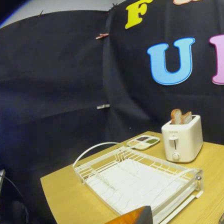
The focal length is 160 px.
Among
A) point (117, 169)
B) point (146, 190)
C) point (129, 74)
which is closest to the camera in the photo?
point (146, 190)

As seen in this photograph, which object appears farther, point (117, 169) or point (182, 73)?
point (182, 73)

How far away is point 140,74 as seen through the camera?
105.5cm

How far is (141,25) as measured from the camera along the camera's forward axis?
100.4 centimetres

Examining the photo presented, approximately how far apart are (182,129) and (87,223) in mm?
478

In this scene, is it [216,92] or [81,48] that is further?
[81,48]

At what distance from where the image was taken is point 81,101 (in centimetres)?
122.8

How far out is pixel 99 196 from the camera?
451 mm

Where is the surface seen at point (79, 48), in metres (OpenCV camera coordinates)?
(-0.328, -0.572, 1.211)

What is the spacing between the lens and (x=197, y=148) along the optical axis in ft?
1.910

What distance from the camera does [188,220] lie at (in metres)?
0.279

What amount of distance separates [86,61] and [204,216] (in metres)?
1.299

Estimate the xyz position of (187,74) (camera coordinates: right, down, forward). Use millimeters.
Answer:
(364, -237, 770)

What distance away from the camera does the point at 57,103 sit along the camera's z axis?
1148 millimetres

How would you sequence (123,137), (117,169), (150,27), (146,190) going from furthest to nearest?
(123,137)
(150,27)
(117,169)
(146,190)

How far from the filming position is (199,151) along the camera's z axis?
0.626m

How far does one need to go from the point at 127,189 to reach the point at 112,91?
0.947 meters

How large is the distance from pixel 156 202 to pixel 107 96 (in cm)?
104.4

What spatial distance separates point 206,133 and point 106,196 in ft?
2.001

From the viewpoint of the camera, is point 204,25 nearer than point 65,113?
Yes

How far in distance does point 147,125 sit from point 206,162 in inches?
23.55

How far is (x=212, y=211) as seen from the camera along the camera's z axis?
274mm

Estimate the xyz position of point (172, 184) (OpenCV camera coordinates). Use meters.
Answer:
(0.172, 0.256, 0.430)
